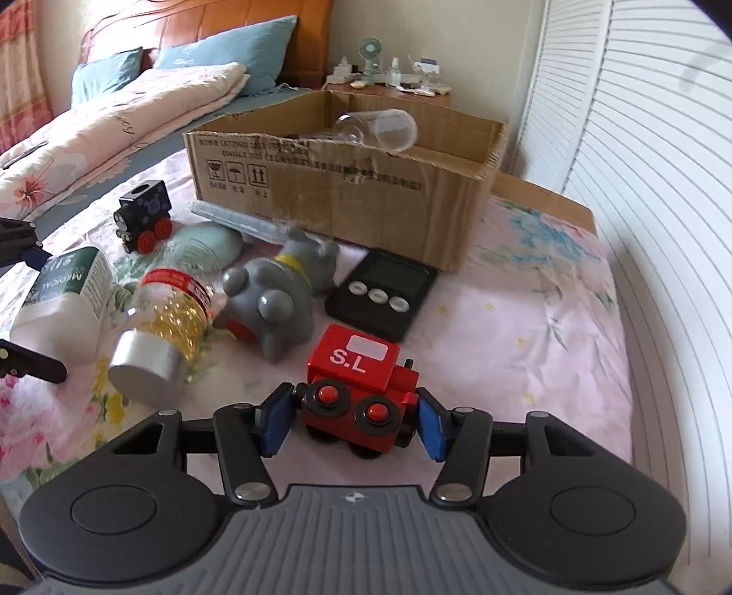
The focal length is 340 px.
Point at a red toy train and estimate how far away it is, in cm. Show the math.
Location: (359, 397)
Edges: (307, 372), (415, 415)
Span in the image = √((415 − 307)² + (415 − 372)²) = 116 px
Real span ≈ 4.6 cm
Depth = focal length × real span ÷ span in the image = 340 × 4.6 ÷ 116 = 13.5 cm
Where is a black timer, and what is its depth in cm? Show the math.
Location: (382, 294)
Edges: (348, 276), (419, 308)
Span in the image = √((419 − 348)² + (308 − 276)²) = 78 px
Real span ≈ 5.0 cm
Depth = focal length × real span ÷ span in the image = 340 × 5.0 ÷ 78 = 21.8 cm
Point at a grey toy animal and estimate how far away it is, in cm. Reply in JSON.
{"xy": [268, 311], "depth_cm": 16.5}
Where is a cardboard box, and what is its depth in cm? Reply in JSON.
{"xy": [412, 203], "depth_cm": 20.7}
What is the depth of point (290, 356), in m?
0.18
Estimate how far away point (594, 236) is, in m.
0.30
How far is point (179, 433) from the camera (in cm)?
7.6
